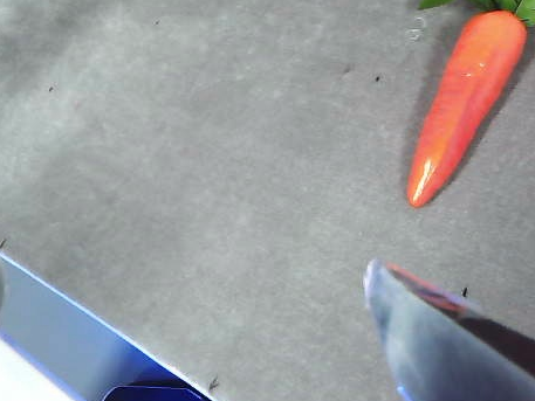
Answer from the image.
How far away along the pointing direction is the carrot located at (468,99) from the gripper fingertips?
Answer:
Around 21.1 centimeters.
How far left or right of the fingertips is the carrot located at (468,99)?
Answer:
Right by 17.6 centimeters.
